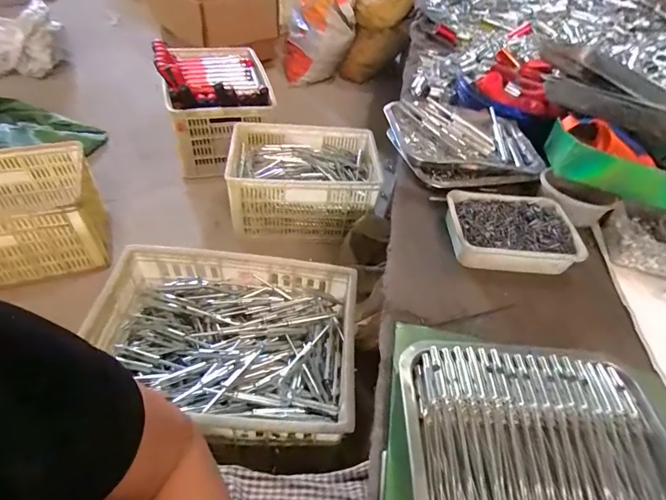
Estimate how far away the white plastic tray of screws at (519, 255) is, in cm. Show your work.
Edges: (447, 229), (582, 240)
Actual size ≈ 19.8 cm
Apparent size = √((582 - 447)² + (240 - 229)²) = 135 px
Focal length ≈ 390 px
Depth = focal length · actual size / apparent size = 390 · 19.8 / 135 = 57.2 cm
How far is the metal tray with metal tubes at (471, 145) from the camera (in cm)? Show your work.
Edges: (384, 107), (546, 167)
Actual size ≈ 30.8 cm
Apparent size = √((546 - 384)² + (167 - 107)²) = 173 px
Depth = focal length · actual size / apparent size = 390 · 30.8 / 173 = 69.4 cm
